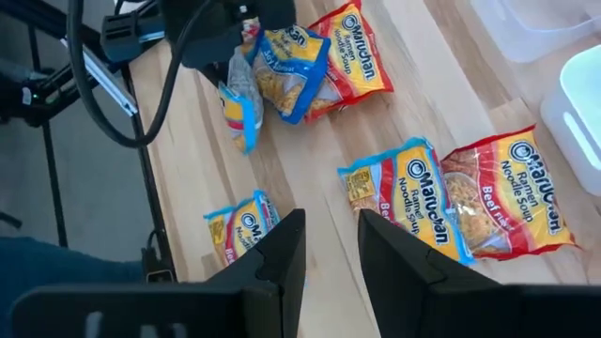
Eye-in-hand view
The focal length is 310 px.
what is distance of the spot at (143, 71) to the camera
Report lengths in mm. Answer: 574 millimetres
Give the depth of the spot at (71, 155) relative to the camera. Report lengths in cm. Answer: 189.4 centimetres
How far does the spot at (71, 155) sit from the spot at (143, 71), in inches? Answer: 69.5 inches
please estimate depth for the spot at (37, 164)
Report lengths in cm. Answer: 201.5 centimetres
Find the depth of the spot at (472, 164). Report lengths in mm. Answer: 327 millimetres
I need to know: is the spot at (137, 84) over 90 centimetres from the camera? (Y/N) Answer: N
